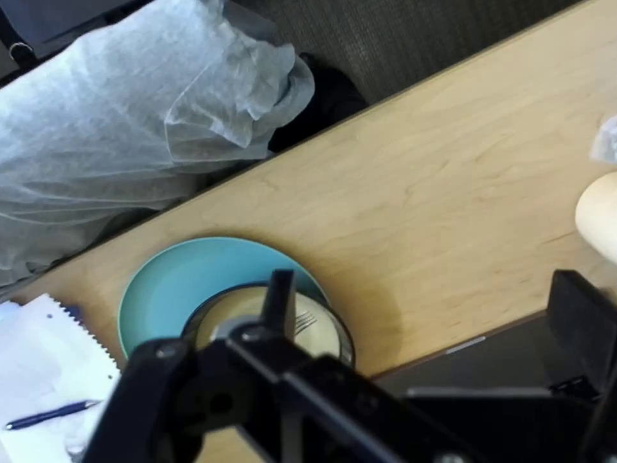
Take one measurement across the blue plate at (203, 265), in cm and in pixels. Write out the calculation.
Real size ~ 21.8 cm
Opposite edges: (119, 308), (297, 263)
Size in pixels = sqrt((297 - 119)**2 + (308 - 263)**2) = 184 px
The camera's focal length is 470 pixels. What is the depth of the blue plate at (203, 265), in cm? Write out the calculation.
Depth = focal length * real size / size in pixels = 470 * 21.8 / 184 = 55.7 cm
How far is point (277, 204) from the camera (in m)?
0.530
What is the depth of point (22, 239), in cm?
44.7
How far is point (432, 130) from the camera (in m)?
0.500
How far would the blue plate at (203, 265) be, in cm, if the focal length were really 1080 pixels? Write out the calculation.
Depth = focal length * real size / size in pixels = 1080 * 21.8 / 184 = 128.0 cm
